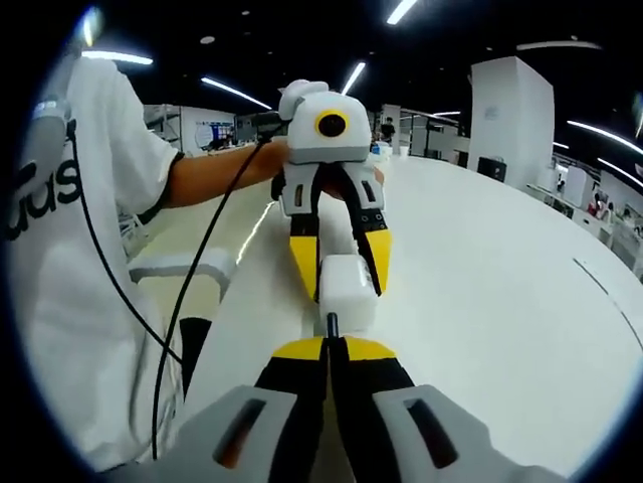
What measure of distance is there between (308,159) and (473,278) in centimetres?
21.4

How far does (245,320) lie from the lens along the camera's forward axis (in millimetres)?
148

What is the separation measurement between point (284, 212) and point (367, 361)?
0.136 metres

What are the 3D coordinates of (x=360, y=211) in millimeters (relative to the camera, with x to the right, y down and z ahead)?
(23, -29, 178)

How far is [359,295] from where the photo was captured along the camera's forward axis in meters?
0.133

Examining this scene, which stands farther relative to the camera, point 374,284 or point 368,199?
point 368,199

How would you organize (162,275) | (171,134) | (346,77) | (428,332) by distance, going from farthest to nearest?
1. (346,77)
2. (171,134)
3. (162,275)
4. (428,332)

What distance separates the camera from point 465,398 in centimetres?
8.6

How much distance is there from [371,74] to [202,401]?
5.500 metres

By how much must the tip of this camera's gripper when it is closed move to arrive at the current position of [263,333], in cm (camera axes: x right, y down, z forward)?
(-6.1, 0.8, 1.1)

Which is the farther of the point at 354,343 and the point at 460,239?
the point at 460,239

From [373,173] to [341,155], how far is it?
0.120 feet

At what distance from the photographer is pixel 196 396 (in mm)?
85

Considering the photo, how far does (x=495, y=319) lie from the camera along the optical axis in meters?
0.141

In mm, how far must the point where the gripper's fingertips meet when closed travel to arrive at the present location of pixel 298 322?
43

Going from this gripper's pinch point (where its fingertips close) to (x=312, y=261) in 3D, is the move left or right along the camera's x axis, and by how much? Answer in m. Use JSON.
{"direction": "left", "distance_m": 0.026}

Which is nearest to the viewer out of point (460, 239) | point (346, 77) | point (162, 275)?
point (460, 239)

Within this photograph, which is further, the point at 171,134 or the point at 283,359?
the point at 171,134

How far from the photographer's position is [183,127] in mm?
3704

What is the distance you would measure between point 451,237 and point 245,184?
0.313 m

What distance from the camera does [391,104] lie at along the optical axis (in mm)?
5178

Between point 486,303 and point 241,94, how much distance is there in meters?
6.550

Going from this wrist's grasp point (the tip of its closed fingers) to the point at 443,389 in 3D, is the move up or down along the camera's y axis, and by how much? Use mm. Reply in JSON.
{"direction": "down", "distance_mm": 34}

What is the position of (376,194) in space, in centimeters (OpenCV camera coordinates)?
(3.9, -4.7, 18.7)

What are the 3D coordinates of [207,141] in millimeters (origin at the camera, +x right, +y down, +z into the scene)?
(-3558, -2953, 4702)

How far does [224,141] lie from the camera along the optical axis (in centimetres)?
512.3

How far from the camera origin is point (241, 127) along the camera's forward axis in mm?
5708
